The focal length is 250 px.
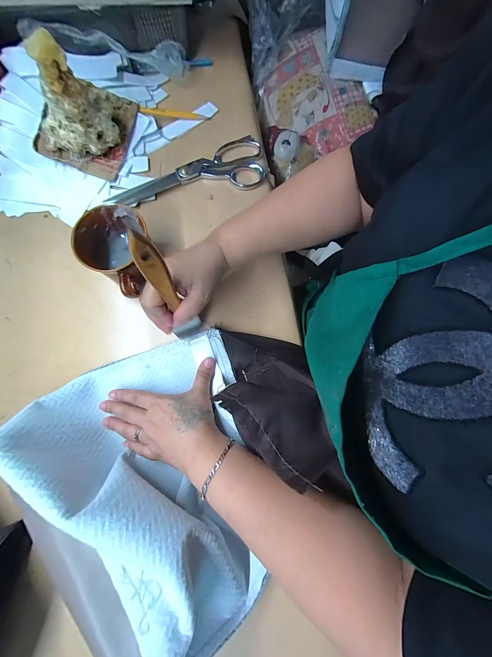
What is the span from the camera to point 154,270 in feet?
0.69

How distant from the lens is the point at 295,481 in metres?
0.18

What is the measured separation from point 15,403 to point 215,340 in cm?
26.7

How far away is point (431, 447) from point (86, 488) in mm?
294

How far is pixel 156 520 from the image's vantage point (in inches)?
8.60

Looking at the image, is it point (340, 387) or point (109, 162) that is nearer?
point (340, 387)

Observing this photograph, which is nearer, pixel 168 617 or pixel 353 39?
pixel 168 617

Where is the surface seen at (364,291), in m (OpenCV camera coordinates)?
(0.088, -0.027, 0.185)

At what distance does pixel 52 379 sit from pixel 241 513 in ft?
0.94

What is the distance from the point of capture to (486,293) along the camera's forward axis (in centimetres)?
13.9

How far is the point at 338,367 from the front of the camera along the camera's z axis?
0.17 m

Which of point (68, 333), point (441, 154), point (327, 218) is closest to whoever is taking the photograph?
point (441, 154)

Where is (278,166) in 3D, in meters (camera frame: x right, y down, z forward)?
(0.054, -0.273, 0.421)

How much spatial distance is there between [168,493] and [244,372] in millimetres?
162

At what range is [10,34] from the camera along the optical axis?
14.12 inches

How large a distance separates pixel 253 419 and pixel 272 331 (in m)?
0.15

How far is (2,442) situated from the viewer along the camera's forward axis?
0.23m

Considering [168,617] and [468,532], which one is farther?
[168,617]

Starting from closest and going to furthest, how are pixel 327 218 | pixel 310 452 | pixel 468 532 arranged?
1. pixel 468 532
2. pixel 310 452
3. pixel 327 218

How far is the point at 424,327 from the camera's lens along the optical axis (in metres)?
0.16

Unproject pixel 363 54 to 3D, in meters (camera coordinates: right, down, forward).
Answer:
(0.183, -0.427, 0.388)

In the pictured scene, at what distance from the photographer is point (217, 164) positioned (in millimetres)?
374

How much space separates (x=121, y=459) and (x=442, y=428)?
0.29 meters
